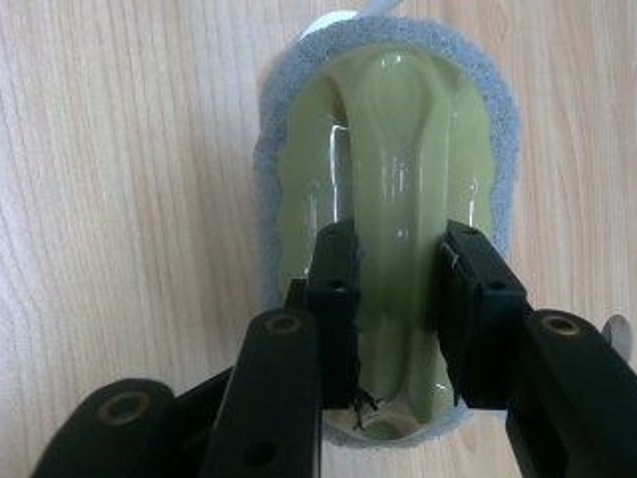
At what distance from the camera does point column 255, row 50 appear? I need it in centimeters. 19.7 cm.
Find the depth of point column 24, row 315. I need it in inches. 6.3 in.
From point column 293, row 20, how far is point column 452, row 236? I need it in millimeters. 156 mm.
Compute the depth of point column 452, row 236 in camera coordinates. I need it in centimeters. 9.4 cm.
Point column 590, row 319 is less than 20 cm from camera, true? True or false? False.
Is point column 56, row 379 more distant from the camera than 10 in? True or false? False.
